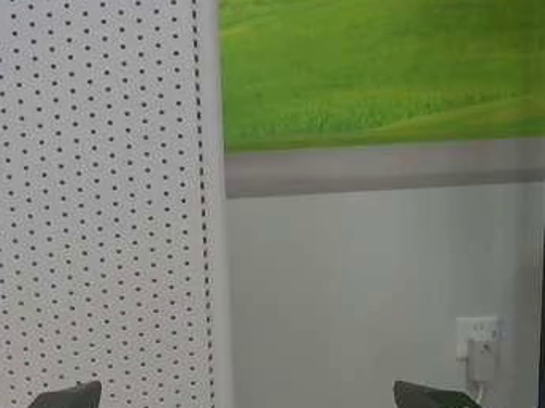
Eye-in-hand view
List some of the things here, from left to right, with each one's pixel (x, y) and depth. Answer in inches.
white power plug: [477, 345]; 47.6 in
white wall socket: [482, 329]; 48.0 in

